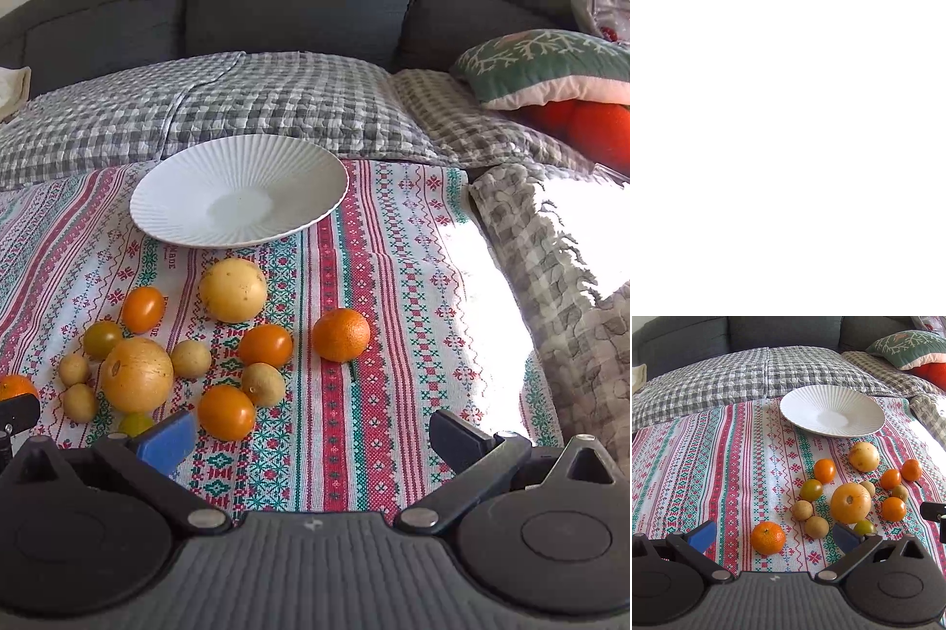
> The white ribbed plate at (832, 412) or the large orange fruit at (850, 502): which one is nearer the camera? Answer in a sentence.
In the depth comparison of the white ribbed plate at (832, 412) and the large orange fruit at (850, 502), the closer one is the large orange fruit.
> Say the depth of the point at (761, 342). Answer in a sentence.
The point at (761, 342) has a depth from the camera of 71.5 cm.
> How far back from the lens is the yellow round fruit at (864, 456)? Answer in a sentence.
In camera coordinates, the yellow round fruit at (864, 456) has a depth of 25.4 cm.
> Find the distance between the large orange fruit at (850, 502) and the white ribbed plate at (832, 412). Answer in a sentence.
The white ribbed plate at (832, 412) lies at a distance from the large orange fruit at (850, 502) of about 24.8 cm.
